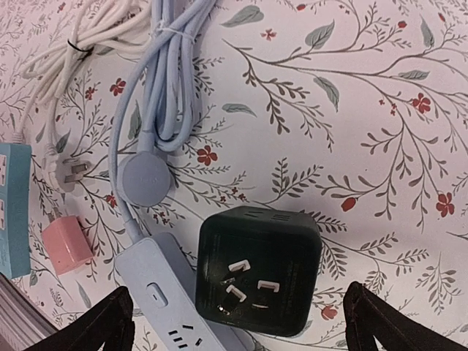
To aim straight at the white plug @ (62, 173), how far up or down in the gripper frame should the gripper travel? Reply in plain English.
In the wrist camera image, the vertical offset of the white plug @ (62, 173) from the gripper's pointing line is 14 mm up.
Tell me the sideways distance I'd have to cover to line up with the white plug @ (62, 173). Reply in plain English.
The TCP must translate sideways to align with the white plug @ (62, 173), by 145 mm left.
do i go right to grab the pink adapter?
No.
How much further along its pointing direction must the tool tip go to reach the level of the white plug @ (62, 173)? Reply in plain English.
The approach depth from the fingertips to the white plug @ (62, 173) is about 97 mm.
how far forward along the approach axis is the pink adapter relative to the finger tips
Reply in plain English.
The axial distance from the jaws to the pink adapter is 65 mm.
